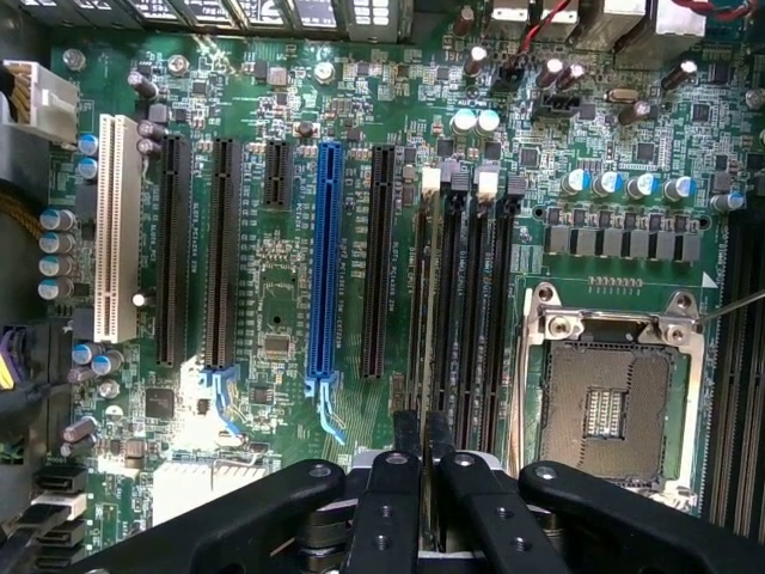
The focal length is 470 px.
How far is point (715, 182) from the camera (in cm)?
18.4
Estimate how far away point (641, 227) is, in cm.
18.6
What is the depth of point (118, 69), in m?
0.184
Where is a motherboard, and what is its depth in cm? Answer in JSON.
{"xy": [330, 236], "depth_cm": 18.3}
